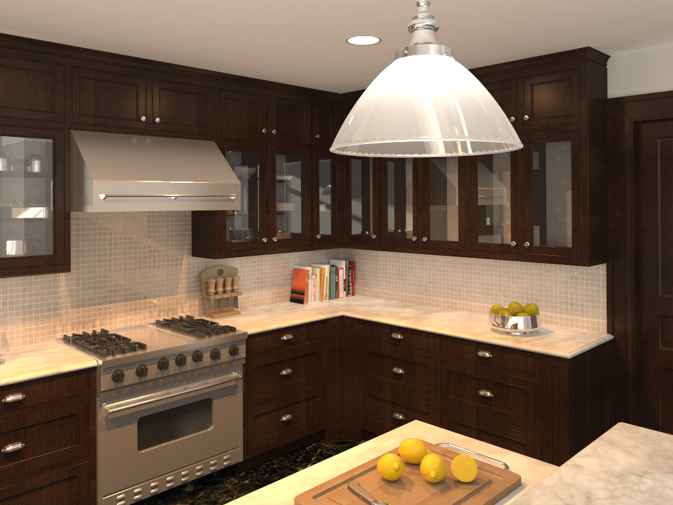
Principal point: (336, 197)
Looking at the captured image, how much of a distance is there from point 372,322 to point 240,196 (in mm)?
1304

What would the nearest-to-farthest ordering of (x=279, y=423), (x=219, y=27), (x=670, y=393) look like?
(x=219, y=27) → (x=670, y=393) → (x=279, y=423)

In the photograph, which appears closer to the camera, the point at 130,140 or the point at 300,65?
the point at 130,140

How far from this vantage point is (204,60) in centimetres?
357

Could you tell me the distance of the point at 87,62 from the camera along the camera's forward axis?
329 centimetres

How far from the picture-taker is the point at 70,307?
3.50 meters

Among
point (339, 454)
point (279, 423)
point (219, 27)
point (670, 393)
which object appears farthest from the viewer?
point (279, 423)

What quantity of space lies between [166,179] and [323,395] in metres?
1.94

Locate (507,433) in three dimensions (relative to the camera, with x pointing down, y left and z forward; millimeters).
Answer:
(1358, -986, 3340)

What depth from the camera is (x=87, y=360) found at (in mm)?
3001

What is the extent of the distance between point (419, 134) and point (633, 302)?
3.16 m

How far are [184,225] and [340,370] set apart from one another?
1547 millimetres

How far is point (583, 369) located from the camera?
3235mm

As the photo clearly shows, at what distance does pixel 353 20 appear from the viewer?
280cm

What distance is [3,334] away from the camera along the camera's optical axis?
2.94 m

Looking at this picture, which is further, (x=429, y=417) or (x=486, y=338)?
(x=429, y=417)

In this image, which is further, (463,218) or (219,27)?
(463,218)

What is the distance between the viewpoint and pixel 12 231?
3015mm

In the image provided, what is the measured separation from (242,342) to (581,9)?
8.59 ft

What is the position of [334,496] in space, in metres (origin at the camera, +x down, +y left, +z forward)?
(0.80, 0.00, 1.56)

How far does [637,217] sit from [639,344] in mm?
756

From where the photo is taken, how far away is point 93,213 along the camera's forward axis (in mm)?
3600

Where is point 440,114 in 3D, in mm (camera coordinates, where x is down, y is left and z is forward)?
(-120, -149, 836)
